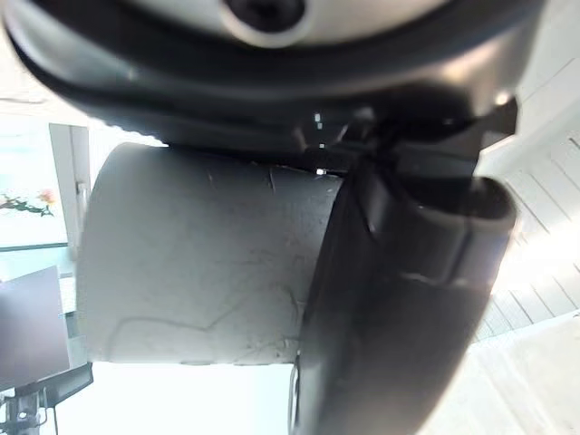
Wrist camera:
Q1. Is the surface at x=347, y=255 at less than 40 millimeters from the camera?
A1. nope

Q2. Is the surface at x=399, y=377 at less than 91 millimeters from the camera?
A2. yep

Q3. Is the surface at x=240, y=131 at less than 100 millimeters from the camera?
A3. yep

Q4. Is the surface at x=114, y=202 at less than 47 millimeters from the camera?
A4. nope

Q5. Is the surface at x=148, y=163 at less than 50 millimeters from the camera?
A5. nope

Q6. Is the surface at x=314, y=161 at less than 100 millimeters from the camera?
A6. yep

